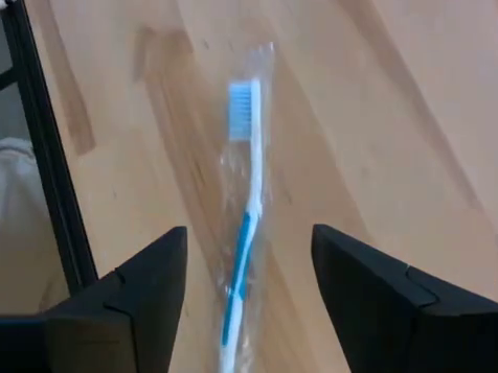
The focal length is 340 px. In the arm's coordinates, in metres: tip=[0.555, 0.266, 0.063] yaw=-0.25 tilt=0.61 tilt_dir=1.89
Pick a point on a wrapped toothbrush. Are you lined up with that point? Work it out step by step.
Wrapped toothbrush: at (243, 226)
Where the gripper would land if it went straight down: (287, 239)
Offset right in the picture ≈ -0.020 m
Offset up in the picture ≈ 0.006 m
Picture right, in the arm's axes = (cos(yaw), sin(yaw)) = (cos(-0.25), sin(-0.25)) = (0.969, -0.247)
Picture up, in the arm's axes = (-sin(yaw), cos(yaw)) = (0.247, 0.969)
Move = offset right × picture right + offset up × picture up = -0.020 × (0.969, -0.247) + 0.006 × (0.247, 0.969) = (-0.018, 0.011) m
New position = tip + move = (0.555, 0.266) + (-0.018, 0.011) = (0.537, 0.277) m
Length of the move = √((-0.018)² + 0.011²) = 0.021 m
Lined up (within 0.02 m)? 0.021 ≥ 0.02, so no
